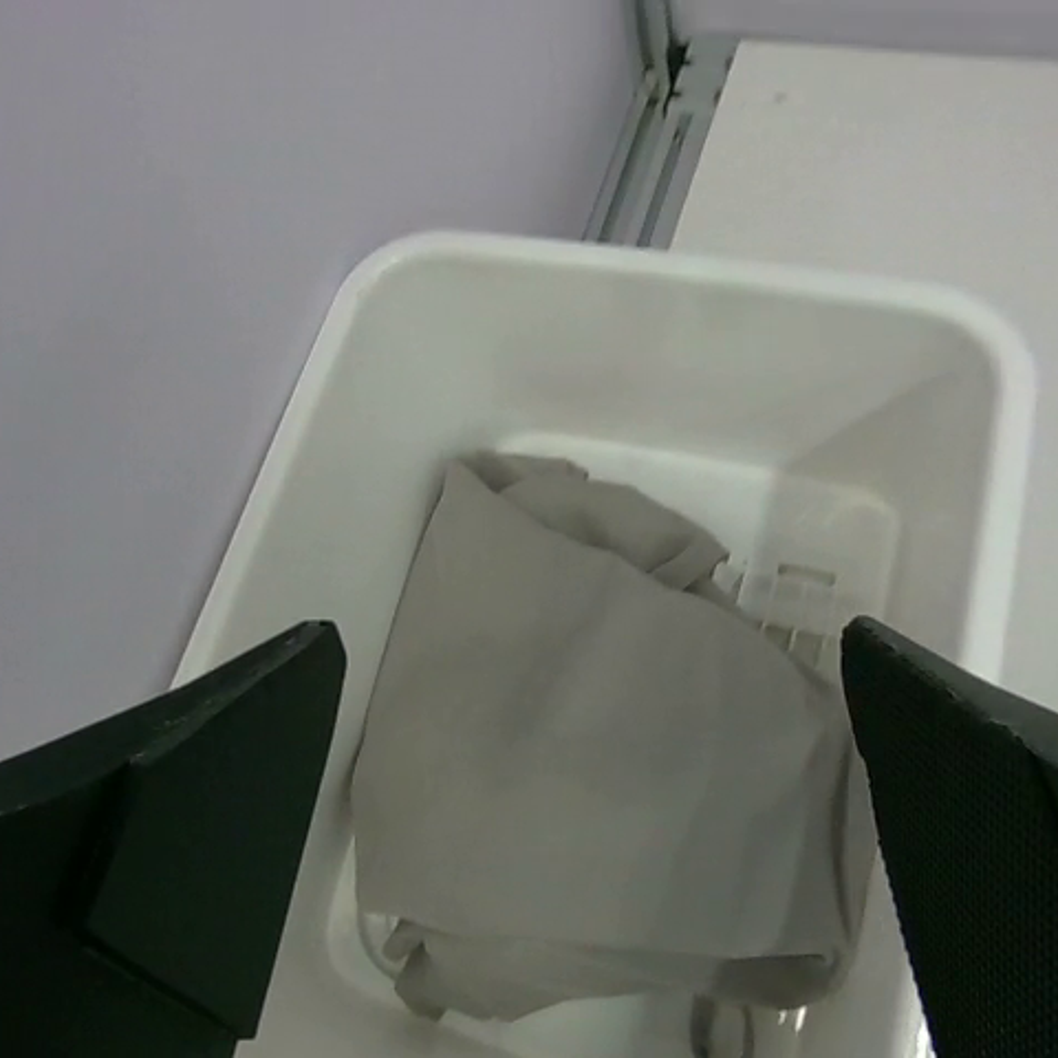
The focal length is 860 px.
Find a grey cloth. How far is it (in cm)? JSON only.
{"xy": [607, 792], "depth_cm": 34.2}
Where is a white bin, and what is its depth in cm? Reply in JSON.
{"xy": [706, 384], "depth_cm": 39.9}
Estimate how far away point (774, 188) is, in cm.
54.5
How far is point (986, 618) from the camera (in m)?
0.27
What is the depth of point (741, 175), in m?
0.56
